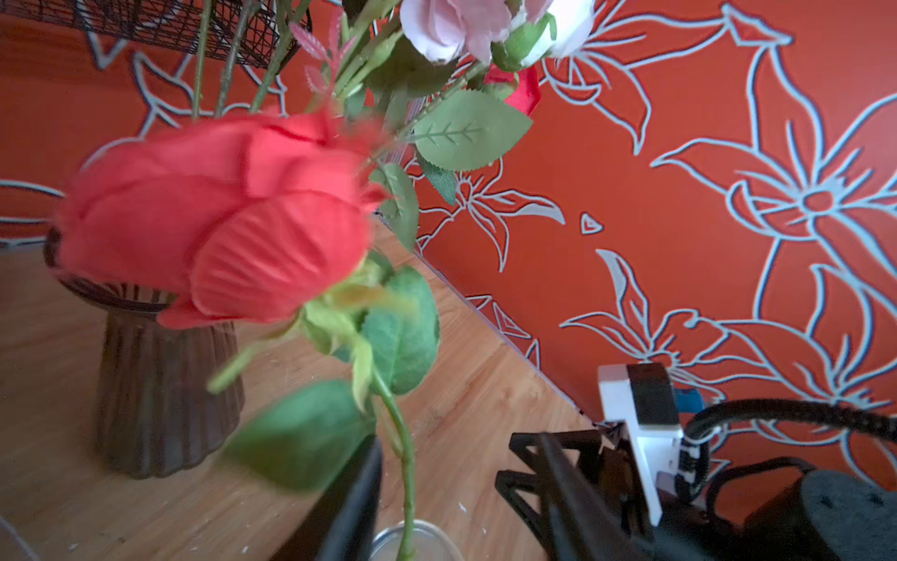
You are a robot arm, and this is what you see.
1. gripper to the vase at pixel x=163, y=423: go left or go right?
left
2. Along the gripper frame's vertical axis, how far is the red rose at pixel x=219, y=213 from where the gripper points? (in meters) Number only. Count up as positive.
0.065
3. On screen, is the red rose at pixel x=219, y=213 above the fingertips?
yes
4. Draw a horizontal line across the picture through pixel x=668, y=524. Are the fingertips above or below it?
above
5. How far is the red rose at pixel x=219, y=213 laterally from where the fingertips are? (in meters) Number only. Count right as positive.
-0.057
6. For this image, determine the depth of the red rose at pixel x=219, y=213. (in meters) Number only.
0.076
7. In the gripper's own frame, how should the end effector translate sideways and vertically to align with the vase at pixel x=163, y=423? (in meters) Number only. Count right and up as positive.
[-0.221, -0.117]
